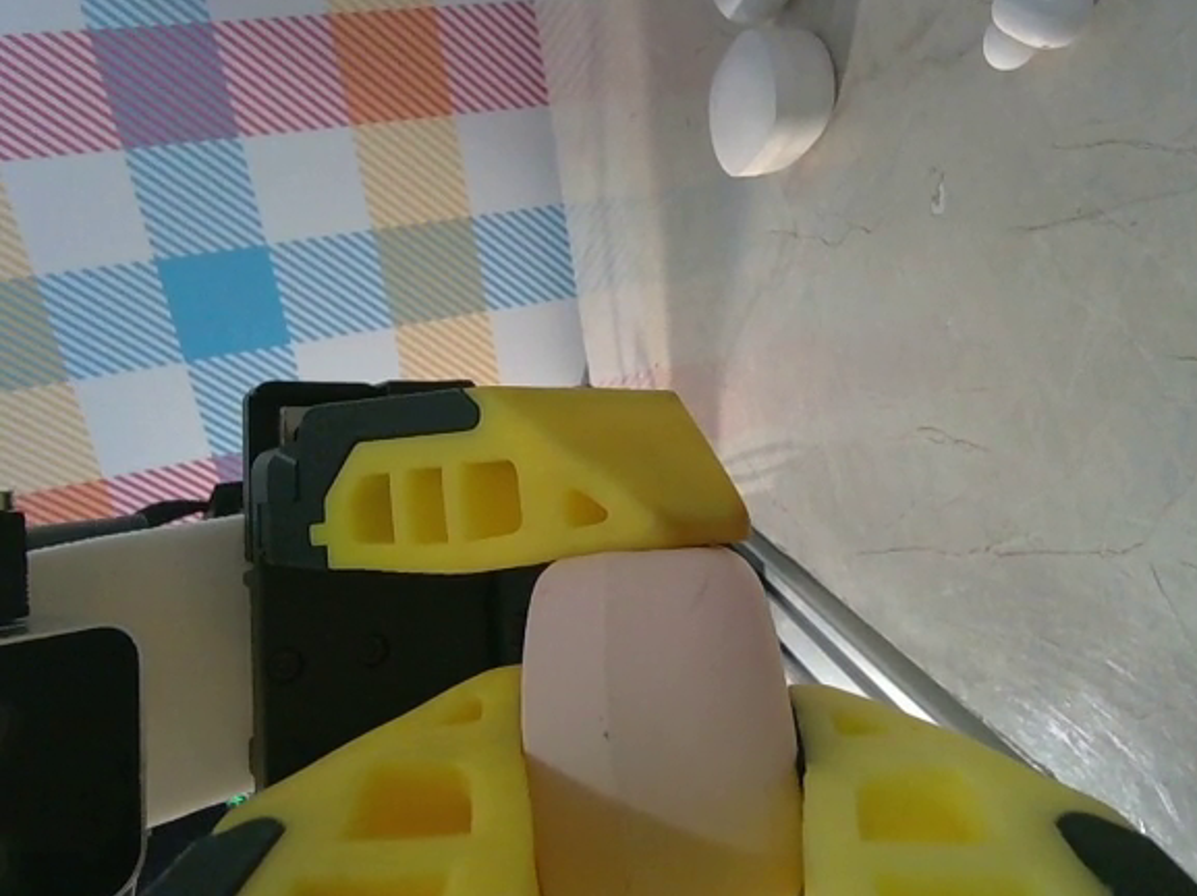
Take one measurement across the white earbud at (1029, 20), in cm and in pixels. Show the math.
Physical size ≈ 1.8 cm
Edge pixels: (993, 11), (1079, 34)
Apparent size = √((1079 − 993)² + (34 − 11)²) = 89 px
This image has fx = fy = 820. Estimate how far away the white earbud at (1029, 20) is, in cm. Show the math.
Distance = focal length × physical size / apparent size = 820 × 1.8 / 89 = 16.6 cm
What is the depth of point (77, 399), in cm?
67.4
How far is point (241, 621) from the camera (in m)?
0.15
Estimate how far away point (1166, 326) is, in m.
0.17
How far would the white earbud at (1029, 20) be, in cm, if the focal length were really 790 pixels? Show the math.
Distance = focal length × physical size / apparent size = 790 × 1.8 / 89 = 16.0 cm
